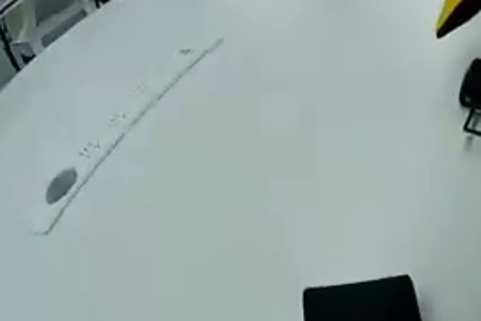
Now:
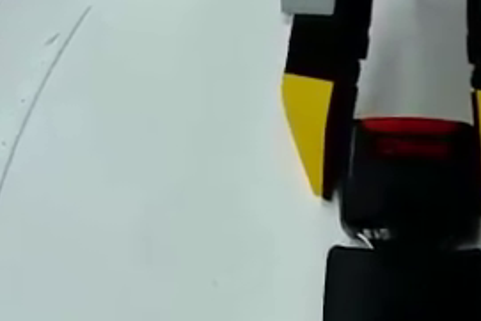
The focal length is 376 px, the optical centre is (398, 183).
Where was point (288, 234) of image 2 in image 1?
[345, 261]
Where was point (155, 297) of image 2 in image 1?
[226, 273]
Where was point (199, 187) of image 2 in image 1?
[288, 208]
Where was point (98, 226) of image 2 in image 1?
[195, 208]
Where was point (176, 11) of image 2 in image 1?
[300, 67]
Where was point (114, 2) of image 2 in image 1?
[247, 39]
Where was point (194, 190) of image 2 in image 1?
[283, 209]
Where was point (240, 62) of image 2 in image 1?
[343, 127]
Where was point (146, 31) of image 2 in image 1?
[271, 74]
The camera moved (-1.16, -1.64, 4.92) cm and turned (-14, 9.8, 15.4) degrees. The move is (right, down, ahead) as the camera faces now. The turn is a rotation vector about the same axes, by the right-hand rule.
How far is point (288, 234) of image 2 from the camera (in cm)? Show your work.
Match in image 1: (345, 261)
Lens distortion: small
Corrected for the turn = (345, 261) rotated by (14, -9.8, -15.4) degrees = (291, 190)
Parallax in y = 190 - 234 = -44 px
Pixels from centre = 190 - 183 = 7 px
Depth = (focal length * move down - pixels from centre * move ahead) / parallax = (376 * (-1.64) - 7 * 4.92) / (-44) = (-616.64 - 34.44) / (-44) = -651.08 / (-44) = 14.8 cm
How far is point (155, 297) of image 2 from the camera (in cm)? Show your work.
Match in image 1: (226, 273)
Lens distortion: too large to triangulate
Estimated depth ≈ 13.3 cm
